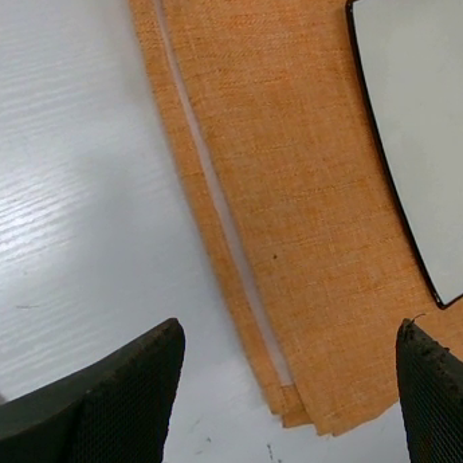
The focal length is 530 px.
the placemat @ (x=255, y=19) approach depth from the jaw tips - 9.3 inches
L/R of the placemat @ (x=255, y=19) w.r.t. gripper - left
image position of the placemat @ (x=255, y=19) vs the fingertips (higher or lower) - higher
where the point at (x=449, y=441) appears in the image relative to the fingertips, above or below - below
